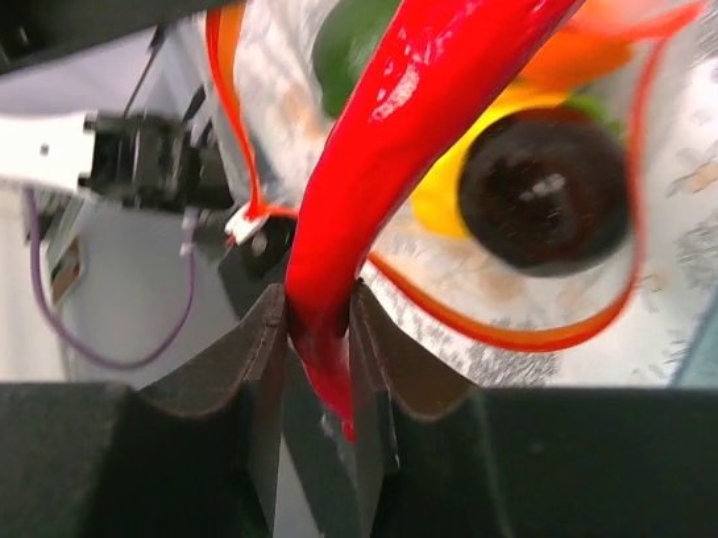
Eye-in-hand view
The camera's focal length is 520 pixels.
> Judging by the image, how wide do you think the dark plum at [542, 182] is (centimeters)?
It measures about 5.7 cm.
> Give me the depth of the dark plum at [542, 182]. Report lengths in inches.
About 6.8 in from the camera.
